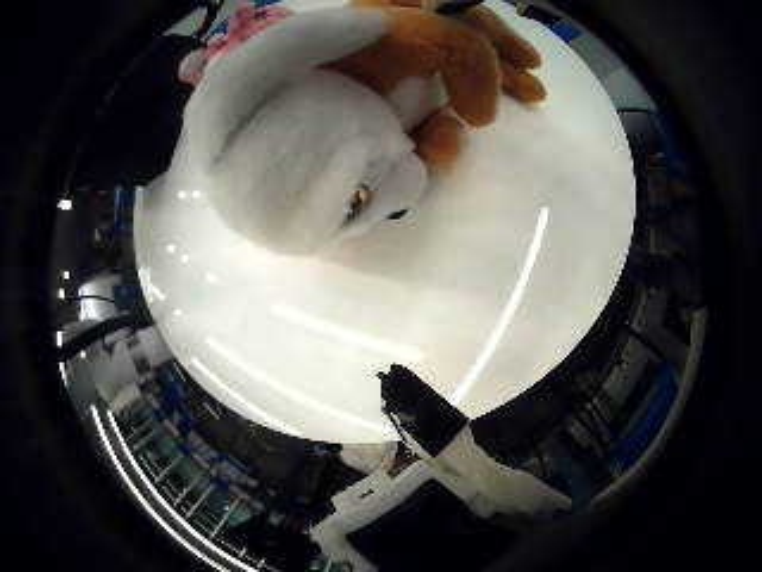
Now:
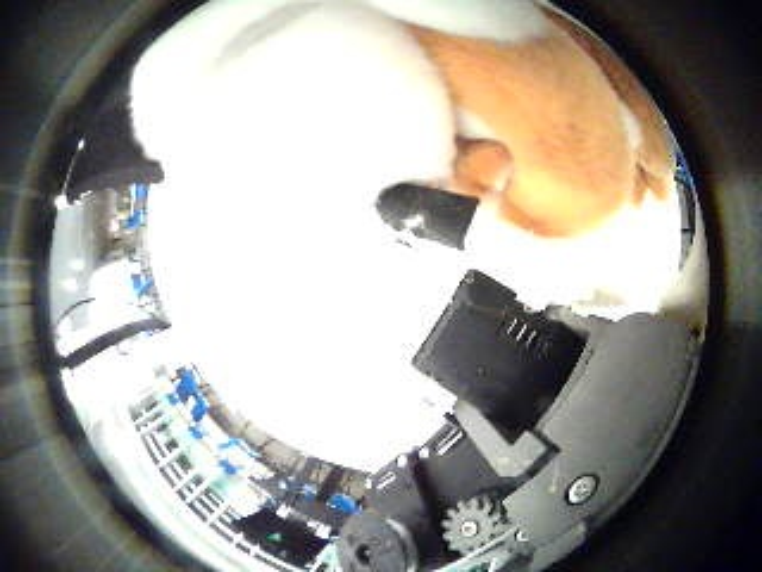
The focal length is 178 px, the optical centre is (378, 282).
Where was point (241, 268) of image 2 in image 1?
[221, 242]
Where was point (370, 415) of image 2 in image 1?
[315, 361]
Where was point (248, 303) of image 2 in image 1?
[224, 271]
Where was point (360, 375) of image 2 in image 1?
[303, 316]
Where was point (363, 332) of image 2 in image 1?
[302, 276]
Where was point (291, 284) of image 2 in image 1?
[255, 247]
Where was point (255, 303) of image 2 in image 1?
[229, 269]
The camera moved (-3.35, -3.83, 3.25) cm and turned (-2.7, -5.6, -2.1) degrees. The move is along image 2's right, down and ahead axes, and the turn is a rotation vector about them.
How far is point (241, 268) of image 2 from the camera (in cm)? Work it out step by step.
Match in image 1: (221, 242)
Lens distortion: too large to triangulate
Estimated depth ≈ 10.9 cm
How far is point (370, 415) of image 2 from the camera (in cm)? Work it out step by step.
Match in image 1: (315, 361)
Lens distortion: too large to triangulate
Estimated depth ≈ 10.7 cm
